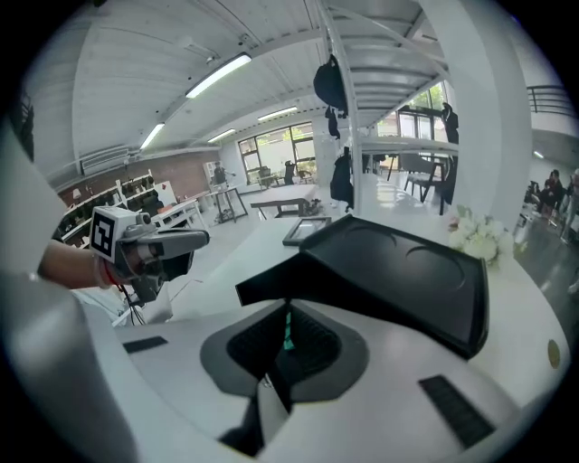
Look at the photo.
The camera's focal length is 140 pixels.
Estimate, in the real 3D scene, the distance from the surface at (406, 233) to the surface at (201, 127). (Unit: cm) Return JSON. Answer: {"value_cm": 544}
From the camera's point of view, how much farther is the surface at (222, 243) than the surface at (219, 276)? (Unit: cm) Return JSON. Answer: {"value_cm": 188}
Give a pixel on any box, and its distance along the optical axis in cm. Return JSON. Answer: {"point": [398, 267], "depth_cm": 14}
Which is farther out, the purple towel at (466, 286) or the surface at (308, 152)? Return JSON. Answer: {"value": null}
